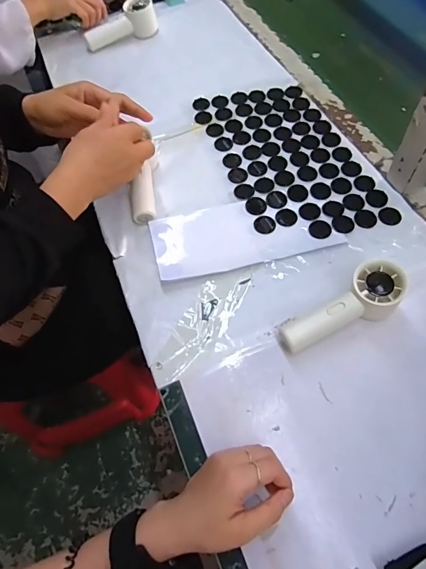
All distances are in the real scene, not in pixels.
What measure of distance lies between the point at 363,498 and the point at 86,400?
0.933m

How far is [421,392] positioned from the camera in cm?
41.8

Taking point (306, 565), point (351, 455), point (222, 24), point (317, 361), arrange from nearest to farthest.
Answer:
point (306, 565), point (351, 455), point (317, 361), point (222, 24)

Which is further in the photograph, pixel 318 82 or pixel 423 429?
pixel 318 82

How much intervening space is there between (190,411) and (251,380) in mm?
75

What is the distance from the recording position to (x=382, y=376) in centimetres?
43.0

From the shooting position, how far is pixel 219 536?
1.073 ft

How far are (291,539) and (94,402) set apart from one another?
0.894 meters

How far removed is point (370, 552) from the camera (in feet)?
1.151

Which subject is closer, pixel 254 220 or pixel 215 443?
pixel 215 443

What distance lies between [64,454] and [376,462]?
938mm

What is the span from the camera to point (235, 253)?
20.27 inches

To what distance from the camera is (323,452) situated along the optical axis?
0.397 metres

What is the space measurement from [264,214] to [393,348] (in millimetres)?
241

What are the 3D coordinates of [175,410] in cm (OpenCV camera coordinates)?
(-4.1, 13.9, 42.6)

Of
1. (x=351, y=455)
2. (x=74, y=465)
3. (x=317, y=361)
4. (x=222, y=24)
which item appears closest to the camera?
(x=351, y=455)

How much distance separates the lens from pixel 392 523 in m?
0.360

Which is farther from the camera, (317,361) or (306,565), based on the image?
(317,361)

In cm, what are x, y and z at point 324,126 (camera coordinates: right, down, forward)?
(18.1, -25.6, 62.7)

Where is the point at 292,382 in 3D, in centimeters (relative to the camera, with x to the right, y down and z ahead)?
(8.9, 10.9, 42.9)

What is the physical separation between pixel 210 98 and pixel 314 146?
212mm

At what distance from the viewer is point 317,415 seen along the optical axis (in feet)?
1.354

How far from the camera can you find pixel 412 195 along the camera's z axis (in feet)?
1.774
